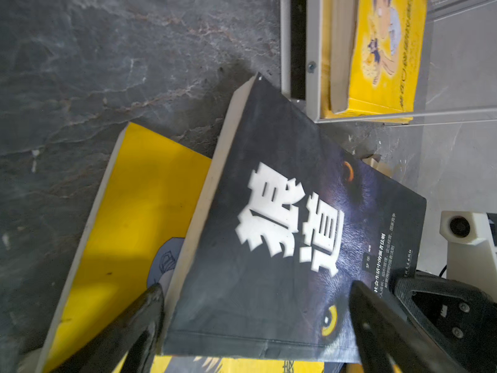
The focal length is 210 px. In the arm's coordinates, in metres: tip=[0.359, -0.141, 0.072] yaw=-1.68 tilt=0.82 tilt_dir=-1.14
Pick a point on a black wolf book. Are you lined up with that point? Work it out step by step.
Black wolf book: pixel (304, 223)
Going straight down, the gripper lands at: (230, 279)
Gap right in the image ~ 0.058 m
Gap up in the image ~ 0.017 m
Image right, in the arm's axes = (cos(yaw), sin(yaw)) = (cos(-1.68), sin(-1.68)) = (-0.109, -0.994)
Image up, in the arm's axes = (-sin(yaw), cos(yaw)) = (0.994, -0.109)
Move = gap right * image right + gap up * image up = 0.058 * (-0.109, -0.994) + 0.017 * (0.994, -0.109) = (0.011, -0.060) m
Target = tip + move = (0.359, -0.141) + (0.011, -0.060) = (0.370, -0.201) m
Length of the move = sqrt(0.011**2 + (-0.060)**2) = 0.061 m
Lined up (within 0.02 m)? 0.061 >= 0.02, so no
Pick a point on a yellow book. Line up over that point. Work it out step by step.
Yellow book: pixel (155, 174)
Going straight down, the gripper lands at: (230, 279)
Gap right in the image ~ -0.029 m
Gap up in the image ~ 0.052 m
Image right, in the arm's axes = (cos(yaw), sin(yaw)) = (cos(-1.68), sin(-1.68)) = (-0.109, -0.994)
Image up, in the arm's axes = (-sin(yaw), cos(yaw)) = (0.994, -0.109)
Move = gap right * image right + gap up * image up = -0.029 * (-0.109, -0.994) + 0.052 * (0.994, -0.109) = (0.055, 0.023) m
Target = tip + move = (0.359, -0.141) + (0.055, 0.023) = (0.414, -0.118) m
Length of the move = sqrt(0.055**2 + 0.023**2) = 0.060 m
Lined up before the move (within 0.02 m)? 0.060 >= 0.02, so no
